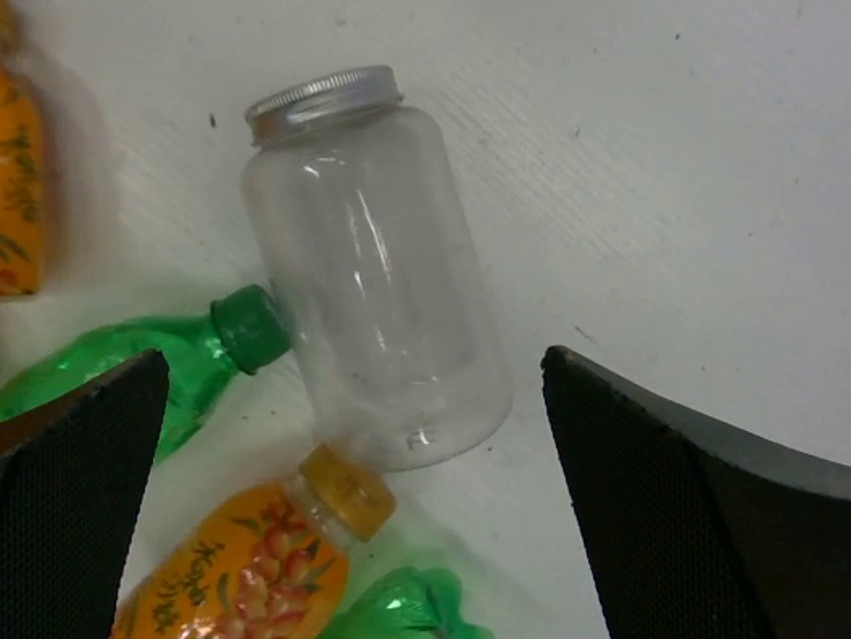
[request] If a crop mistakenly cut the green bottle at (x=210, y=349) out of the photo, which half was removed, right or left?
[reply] left
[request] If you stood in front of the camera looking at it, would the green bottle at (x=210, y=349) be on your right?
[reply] yes
